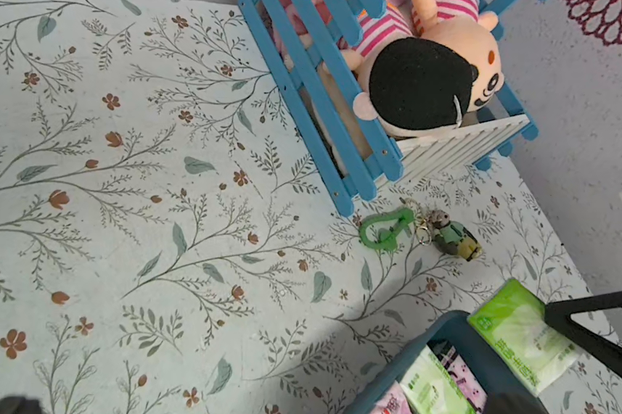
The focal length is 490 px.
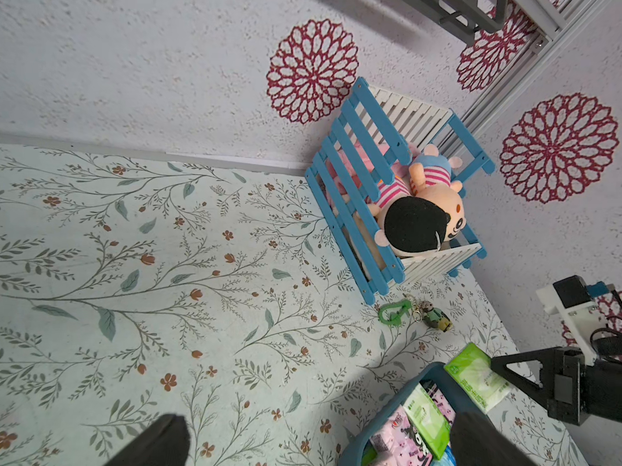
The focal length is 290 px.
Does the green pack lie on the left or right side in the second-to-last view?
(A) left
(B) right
(B) right
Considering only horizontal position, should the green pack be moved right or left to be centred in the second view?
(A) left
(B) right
(A) left
